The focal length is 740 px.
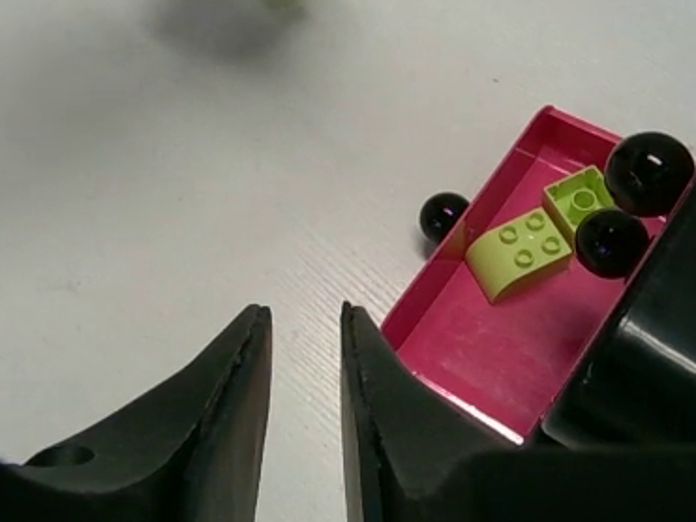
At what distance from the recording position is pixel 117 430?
0.277 feet

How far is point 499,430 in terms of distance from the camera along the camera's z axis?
1.209ft

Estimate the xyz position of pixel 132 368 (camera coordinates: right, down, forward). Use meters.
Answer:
(-0.121, 0.060, 0.411)

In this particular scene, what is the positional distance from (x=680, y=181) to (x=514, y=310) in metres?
0.15

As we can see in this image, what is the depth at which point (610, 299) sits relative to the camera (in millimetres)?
389

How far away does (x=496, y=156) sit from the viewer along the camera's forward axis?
0.44 metres

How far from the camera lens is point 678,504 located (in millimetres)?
33

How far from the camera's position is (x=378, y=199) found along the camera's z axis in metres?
0.44

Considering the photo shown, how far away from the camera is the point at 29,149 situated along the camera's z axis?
1.571 ft

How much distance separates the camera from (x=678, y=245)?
21.7 cm

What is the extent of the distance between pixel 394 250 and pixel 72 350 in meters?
0.19

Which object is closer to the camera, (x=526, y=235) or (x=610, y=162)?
(x=610, y=162)

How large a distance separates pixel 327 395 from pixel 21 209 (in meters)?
0.23

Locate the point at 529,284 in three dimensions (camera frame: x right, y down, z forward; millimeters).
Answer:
(97, 12, 395)

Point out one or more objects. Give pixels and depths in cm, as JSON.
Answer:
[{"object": "black ball", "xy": [648, 171], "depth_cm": 25.7}]

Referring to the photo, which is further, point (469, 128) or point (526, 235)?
point (469, 128)

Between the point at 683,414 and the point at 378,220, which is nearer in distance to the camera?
the point at 683,414

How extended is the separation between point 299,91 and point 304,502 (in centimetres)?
25.5
